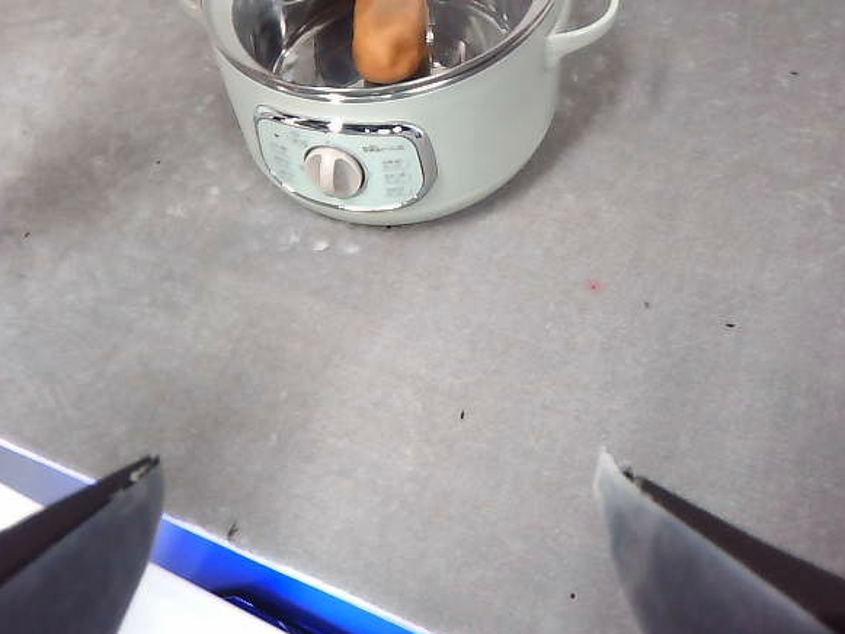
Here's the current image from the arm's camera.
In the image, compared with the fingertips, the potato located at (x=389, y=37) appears higher.
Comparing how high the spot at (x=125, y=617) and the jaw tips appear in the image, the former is lower.
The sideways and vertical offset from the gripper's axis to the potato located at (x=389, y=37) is 0.2 cm to the left and 10.8 cm up.
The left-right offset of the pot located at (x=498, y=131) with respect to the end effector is 7.0 cm to the right.
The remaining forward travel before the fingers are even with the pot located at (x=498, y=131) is 33.5 cm.
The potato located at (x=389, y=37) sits 40.2 cm from the gripper's fingertips.
